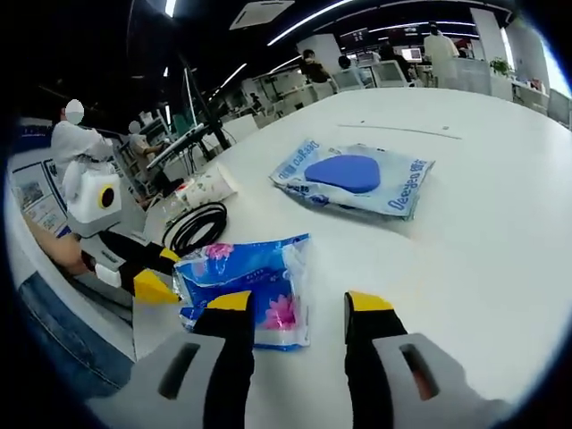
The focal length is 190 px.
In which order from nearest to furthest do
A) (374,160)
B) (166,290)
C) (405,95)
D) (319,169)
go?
1. (166,290)
2. (374,160)
3. (319,169)
4. (405,95)

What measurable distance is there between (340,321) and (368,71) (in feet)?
11.606

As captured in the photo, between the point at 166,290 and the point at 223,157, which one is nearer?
the point at 166,290

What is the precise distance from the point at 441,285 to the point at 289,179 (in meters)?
0.231

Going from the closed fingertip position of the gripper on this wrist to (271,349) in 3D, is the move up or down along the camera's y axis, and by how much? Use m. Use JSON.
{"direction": "down", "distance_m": 0.047}

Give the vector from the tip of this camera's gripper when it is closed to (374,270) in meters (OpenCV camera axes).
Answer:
(0.049, -0.008, 0.003)

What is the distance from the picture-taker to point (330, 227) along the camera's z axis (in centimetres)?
18.4

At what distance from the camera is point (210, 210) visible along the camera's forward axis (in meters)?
0.296

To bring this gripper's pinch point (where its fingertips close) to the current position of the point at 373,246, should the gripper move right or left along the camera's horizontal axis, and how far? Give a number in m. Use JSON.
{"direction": "right", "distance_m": 0.054}

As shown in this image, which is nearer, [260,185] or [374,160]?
[374,160]

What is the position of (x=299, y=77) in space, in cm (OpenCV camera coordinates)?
(10.7, -366.9, 432.2)

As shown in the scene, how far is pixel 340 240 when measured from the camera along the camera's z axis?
166mm

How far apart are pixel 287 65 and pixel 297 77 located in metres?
0.478

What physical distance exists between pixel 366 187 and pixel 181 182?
637 mm

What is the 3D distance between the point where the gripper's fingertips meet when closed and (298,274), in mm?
14

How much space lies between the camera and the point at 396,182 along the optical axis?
6.94 inches

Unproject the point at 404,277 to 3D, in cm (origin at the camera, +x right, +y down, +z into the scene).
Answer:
(7.9, 5.0, 11.5)

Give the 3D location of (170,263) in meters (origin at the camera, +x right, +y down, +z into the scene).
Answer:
(-0.148, 0.064, 0.179)

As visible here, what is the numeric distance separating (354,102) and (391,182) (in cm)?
58.9

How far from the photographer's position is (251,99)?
4.546m

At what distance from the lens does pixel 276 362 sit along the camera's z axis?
0.325 ft

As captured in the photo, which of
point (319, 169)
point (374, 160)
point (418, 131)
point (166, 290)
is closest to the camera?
point (166, 290)

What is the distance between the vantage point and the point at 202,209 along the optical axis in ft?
1.035

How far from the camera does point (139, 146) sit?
63.53 inches

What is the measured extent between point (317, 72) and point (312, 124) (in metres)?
3.073

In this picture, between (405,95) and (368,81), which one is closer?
(405,95)

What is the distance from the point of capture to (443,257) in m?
0.109
